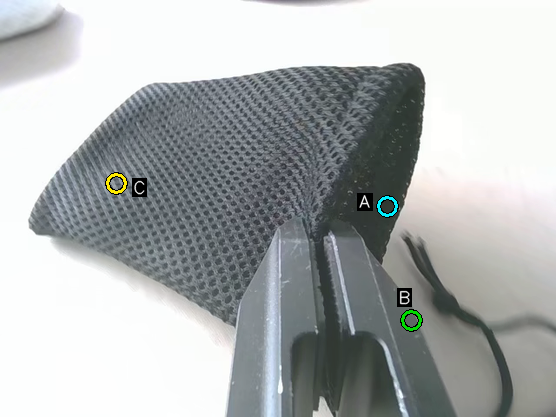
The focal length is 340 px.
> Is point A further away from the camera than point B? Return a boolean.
true
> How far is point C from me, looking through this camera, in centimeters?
16.2 centimetres
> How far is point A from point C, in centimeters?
12.3 centimetres
